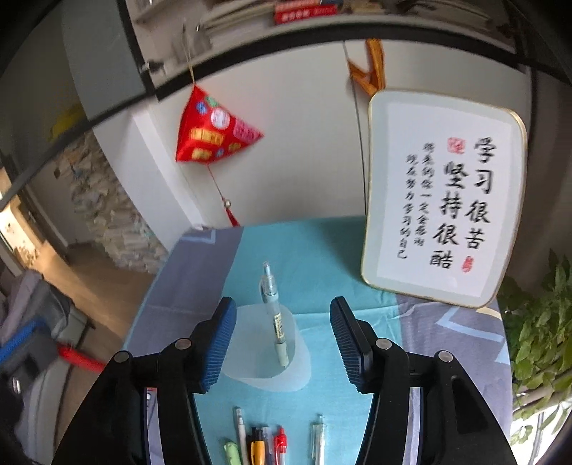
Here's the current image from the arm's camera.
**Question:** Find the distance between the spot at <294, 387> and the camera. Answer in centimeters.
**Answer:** 19.4 centimeters

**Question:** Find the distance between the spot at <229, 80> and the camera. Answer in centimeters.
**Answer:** 39.2 centimeters

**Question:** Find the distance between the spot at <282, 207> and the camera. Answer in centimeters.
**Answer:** 64.5 centimeters

